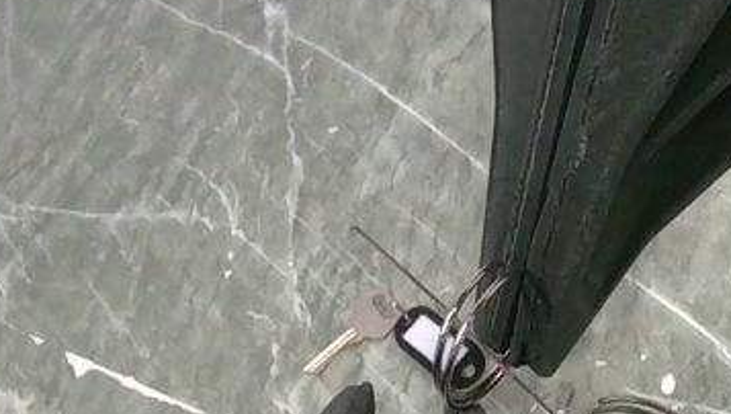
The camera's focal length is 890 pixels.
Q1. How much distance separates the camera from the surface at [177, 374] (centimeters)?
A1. 43.7 cm.

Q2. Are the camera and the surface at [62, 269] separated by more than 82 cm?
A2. No.

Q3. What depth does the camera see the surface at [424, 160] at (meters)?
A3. 0.444 m.

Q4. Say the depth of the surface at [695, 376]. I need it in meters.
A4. 0.333 m.

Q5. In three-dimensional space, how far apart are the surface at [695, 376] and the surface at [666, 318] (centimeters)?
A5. 2.7 cm.

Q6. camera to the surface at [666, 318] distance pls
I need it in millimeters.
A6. 350 mm.

